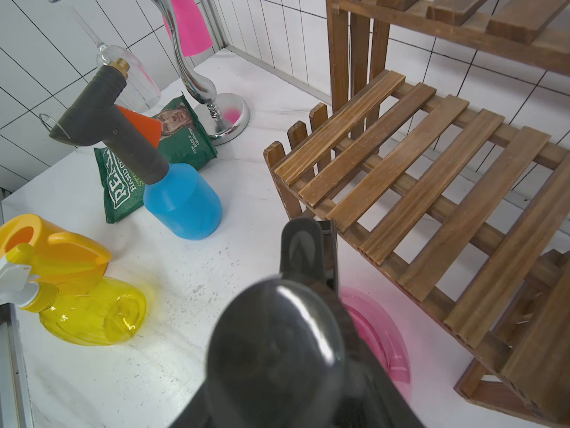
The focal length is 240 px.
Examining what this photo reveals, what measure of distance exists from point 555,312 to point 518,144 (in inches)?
5.91

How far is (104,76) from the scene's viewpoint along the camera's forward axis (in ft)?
0.884

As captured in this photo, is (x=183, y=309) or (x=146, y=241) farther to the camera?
(x=146, y=241)

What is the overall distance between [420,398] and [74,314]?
434 millimetres

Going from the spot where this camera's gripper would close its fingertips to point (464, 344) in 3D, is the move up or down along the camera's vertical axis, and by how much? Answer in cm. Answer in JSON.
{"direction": "down", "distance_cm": 3.9}

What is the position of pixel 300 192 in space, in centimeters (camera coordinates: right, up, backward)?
(1.7, 2.2, -25.9)

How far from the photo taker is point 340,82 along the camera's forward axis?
0.282 meters

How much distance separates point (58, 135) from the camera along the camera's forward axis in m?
0.245

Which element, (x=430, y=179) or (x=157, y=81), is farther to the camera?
(x=157, y=81)

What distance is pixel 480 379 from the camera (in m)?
0.245

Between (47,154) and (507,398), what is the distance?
40.51 inches

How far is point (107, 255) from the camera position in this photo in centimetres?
43.2

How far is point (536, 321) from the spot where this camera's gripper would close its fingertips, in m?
0.186

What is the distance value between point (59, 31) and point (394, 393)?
89.0 cm

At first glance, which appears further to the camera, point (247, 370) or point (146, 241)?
point (146, 241)

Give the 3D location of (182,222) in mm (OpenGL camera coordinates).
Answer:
(-161, -12, -389)

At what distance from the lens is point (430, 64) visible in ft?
1.182

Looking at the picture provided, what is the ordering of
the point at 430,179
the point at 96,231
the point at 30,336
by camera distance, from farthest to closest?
the point at 96,231
the point at 30,336
the point at 430,179

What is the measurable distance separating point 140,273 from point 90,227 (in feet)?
0.605

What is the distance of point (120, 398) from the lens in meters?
0.344

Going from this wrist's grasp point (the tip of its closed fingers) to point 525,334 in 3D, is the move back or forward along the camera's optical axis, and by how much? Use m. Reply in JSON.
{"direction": "forward", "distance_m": 0.064}

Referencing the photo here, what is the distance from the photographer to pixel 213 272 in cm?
40.4

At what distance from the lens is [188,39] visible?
491 mm

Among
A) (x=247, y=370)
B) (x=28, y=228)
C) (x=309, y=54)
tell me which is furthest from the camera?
(x=309, y=54)

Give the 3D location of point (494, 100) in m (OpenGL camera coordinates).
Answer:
(0.290, 0.146, -0.315)

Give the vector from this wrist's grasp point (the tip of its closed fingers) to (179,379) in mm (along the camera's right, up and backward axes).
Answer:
(-151, -162, -242)
